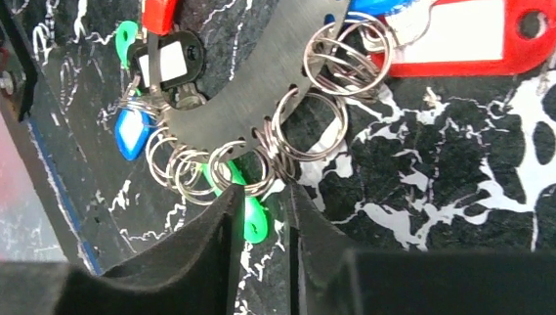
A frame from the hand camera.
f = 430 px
- point 141,62 z-depth: 197 mm
- point 157,162 compared to point 425,166, nearer: Point 425,166
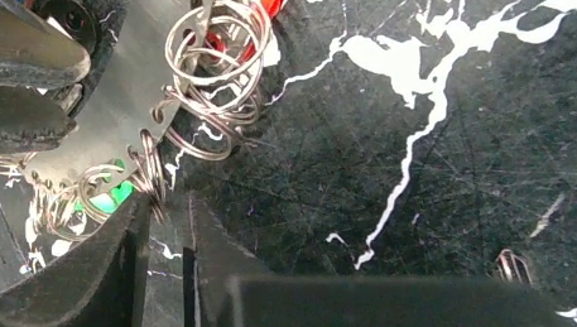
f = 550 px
- point 234,153 z-depth: 144 mm
- point 421,62 compared to point 111,182, nearer: Point 421,62
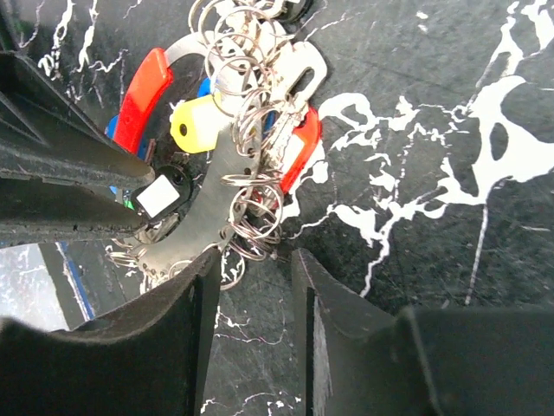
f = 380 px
- point 152,211 z-depth: 202 mm
- point 180,320 compared to point 172,211, nearer: Point 180,320
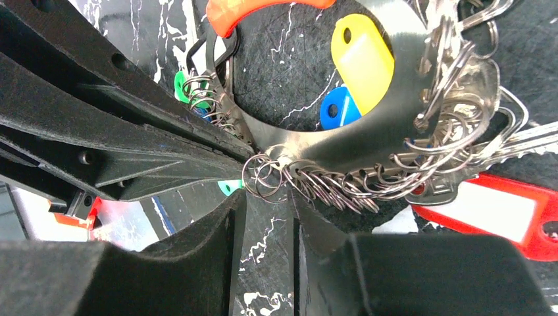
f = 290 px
- point 474,193 z-depth: 93 mm
- point 380,232 compared to point 245,249, nearer: Point 380,232
